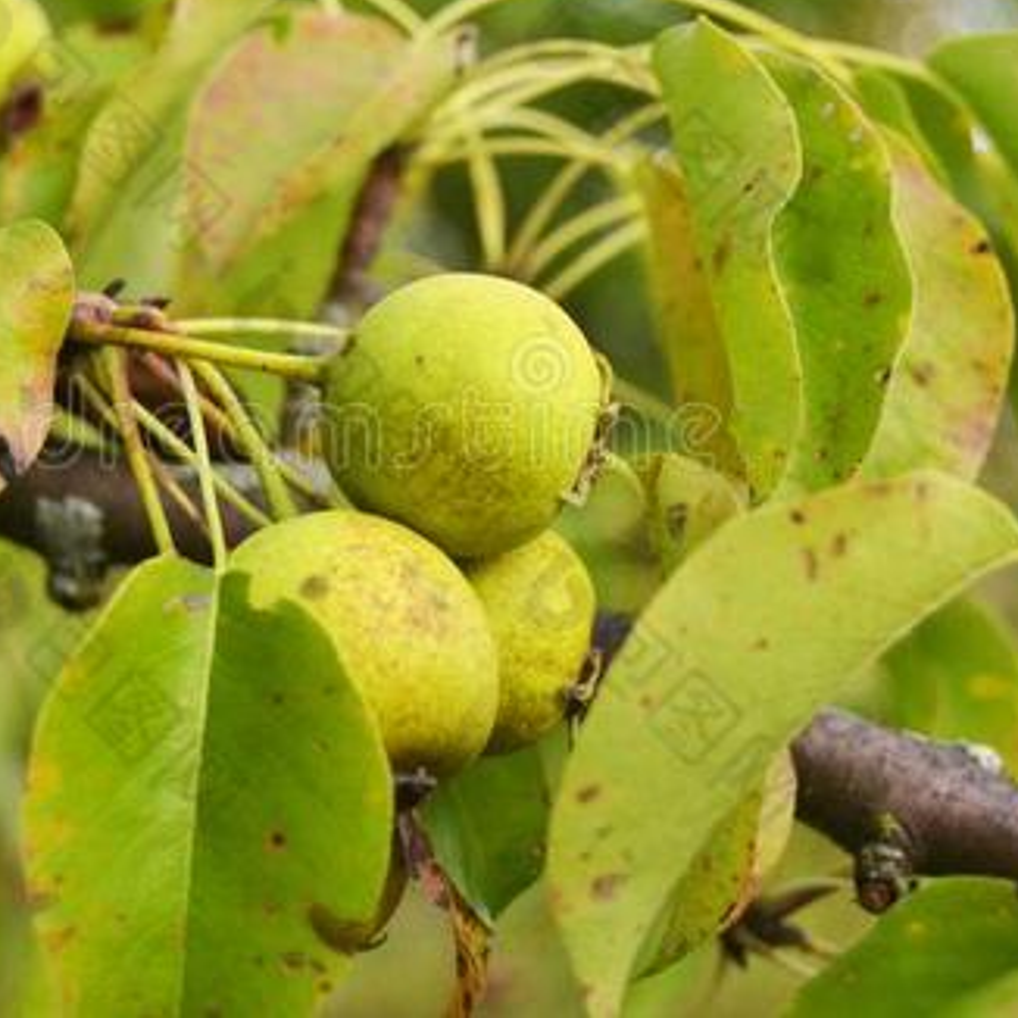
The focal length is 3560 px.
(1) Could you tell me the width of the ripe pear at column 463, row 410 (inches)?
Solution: My estimate is 1.3 inches.
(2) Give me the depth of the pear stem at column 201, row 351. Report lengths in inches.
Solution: About 17.0 inches.
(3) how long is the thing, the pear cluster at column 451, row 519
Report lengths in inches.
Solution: 2.4 inches.
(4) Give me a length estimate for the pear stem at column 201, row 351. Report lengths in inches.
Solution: I make the pear stem at column 201, row 351 about 1.3 inches.
